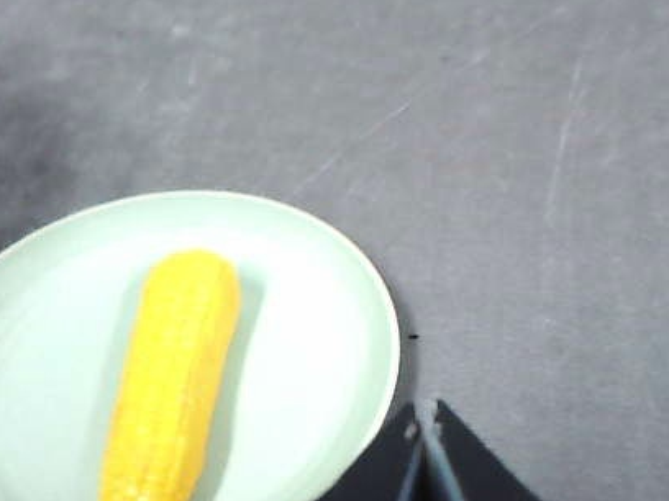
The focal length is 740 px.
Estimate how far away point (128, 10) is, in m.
0.541
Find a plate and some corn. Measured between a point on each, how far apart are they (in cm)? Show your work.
Plate: at (12, 374), depth ~ 32.4 cm
Corn: at (191, 292), depth ~ 31.5 cm
Offset in the image plane ~ 8.8 cm
Depth offset = 32.4 - 31.5 = 0.9 cm
Total distance = sqrt(offset in the image plane**2 + depth offset**2) = sqrt(8.8**2 + 0.9**2) = 8.8 cm
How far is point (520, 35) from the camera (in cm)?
54.8
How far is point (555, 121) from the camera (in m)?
0.478
